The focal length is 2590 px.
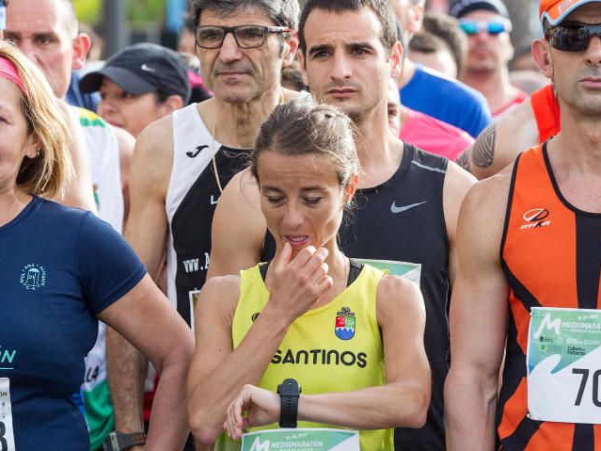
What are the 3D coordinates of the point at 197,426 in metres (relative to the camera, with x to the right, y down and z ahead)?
(-0.29, 0.57, 7.29)

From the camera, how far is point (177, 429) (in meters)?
7.77

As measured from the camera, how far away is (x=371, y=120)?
29.3 feet

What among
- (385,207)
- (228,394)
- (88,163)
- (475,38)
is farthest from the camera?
(475,38)

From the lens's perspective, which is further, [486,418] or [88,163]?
[88,163]

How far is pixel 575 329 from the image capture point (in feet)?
23.9

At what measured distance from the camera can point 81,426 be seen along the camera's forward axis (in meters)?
7.57

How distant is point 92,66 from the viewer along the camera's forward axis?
51.5ft

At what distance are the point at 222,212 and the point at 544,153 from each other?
1.28m

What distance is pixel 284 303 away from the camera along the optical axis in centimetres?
715

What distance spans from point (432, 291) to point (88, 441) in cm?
146

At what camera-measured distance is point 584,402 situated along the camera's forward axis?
7249mm

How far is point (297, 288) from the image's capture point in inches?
281

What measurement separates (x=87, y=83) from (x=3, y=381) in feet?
24.3

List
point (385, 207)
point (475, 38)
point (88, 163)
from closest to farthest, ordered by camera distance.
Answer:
point (385, 207) → point (88, 163) → point (475, 38)

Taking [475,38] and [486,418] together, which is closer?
[486,418]

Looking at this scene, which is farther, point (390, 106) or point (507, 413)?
point (390, 106)

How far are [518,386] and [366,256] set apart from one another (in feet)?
3.74

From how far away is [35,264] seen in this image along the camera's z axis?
7353 millimetres

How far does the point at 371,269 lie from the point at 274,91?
2238mm

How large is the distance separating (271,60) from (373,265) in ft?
5.25

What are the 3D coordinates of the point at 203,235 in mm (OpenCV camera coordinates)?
(-356, 38, 9521)

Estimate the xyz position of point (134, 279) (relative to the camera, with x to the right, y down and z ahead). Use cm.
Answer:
(-48, 16, 760)
